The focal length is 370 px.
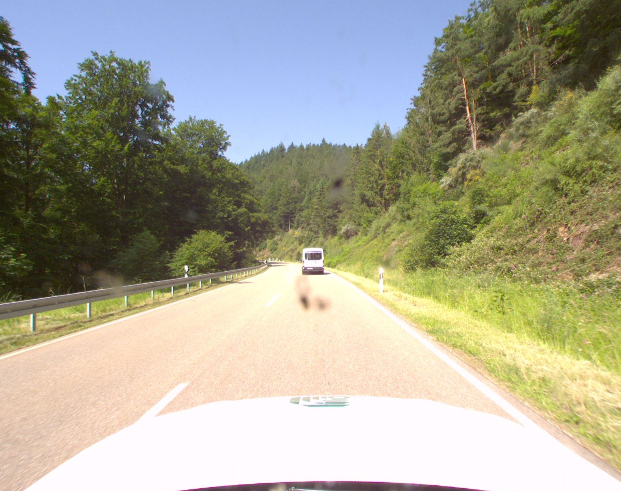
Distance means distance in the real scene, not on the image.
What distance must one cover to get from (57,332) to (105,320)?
1681 millimetres

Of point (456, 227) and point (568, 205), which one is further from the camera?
point (456, 227)

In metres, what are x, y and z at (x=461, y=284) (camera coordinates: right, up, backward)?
(5.91, -1.49, -14.33)

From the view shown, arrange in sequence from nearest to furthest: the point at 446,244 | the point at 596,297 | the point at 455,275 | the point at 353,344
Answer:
the point at 353,344 → the point at 596,297 → the point at 455,275 → the point at 446,244

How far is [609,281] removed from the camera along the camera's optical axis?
30.2 feet

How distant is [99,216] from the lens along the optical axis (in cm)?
4308

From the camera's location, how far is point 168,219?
6251 centimetres

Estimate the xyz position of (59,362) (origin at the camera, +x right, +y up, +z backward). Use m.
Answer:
(-3.90, -1.80, -5.76)

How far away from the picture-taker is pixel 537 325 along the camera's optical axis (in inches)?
267

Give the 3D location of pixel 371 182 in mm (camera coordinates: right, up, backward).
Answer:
(11023, 10986, -66415)

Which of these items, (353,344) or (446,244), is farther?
(446,244)

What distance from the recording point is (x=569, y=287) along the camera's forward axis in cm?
1004

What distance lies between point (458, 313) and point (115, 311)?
10.1m

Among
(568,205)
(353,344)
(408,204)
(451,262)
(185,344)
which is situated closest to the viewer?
(353,344)

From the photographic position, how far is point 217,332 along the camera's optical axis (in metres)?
7.73

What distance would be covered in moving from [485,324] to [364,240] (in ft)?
163

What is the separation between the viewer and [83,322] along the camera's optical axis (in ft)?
30.7

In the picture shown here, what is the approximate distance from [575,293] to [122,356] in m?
10.0

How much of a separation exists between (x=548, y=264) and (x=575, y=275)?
206cm

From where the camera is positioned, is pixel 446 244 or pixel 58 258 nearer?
pixel 446 244

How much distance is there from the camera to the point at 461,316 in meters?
9.19

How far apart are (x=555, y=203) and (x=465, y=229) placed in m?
5.03

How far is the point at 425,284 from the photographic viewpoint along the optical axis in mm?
15172
